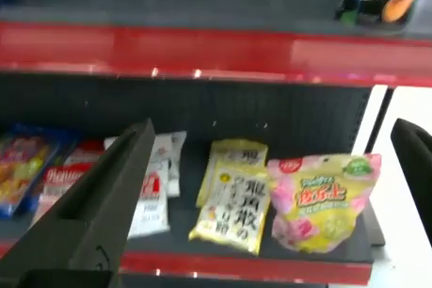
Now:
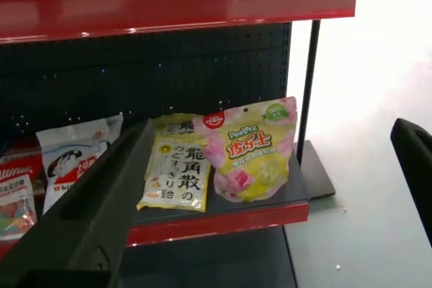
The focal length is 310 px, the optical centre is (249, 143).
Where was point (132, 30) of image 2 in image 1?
[244, 76]
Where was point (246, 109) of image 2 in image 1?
[326, 159]
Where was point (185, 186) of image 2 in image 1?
[242, 223]
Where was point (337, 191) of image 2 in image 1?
[387, 243]
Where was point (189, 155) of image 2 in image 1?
[249, 188]
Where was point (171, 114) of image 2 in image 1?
[234, 139]
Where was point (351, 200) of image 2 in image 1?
[402, 258]
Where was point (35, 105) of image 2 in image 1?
[107, 112]
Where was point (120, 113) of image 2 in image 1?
[183, 130]
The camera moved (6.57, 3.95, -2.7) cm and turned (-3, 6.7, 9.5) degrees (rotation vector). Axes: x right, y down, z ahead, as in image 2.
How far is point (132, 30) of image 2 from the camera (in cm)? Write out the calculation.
Match in image 1: (244, 76)
Lens distortion: small
With the camera's turn undone = (244, 76) rotated by (3, -6.7, -9.5) degrees = (195, 63)
Parallax in x = 195 - 132 = 63 px
Pixels from centre = 195 - 249 = -54 px
Depth = (focal length * move right - pixels from centre * move ahead) / parallax = (310 * 6.57 - (-54) * (-2.7)) / 63 = (2036.7 - 145.8) / 63 = 1890.9 / 63 = 30.0 cm
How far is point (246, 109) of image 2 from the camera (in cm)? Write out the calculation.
Match in image 1: (326, 159)
Lens distortion: small
With the camera's turn undone = (326, 159) rotated by (3, -6.7, -9.5) degrees = (289, 133)
Parallax in x = 289 - 246 = 43 px
Pixels from centre = 289 - 249 = 40 px
Depth = (focal length * move right - pixels from centre * move ahead) / parallax = (310 * 6.57 - 40 * (-2.7)) / 43 = (2036.7 - (-108)) / 43 = 2144.7 / 43 = 49.9 cm
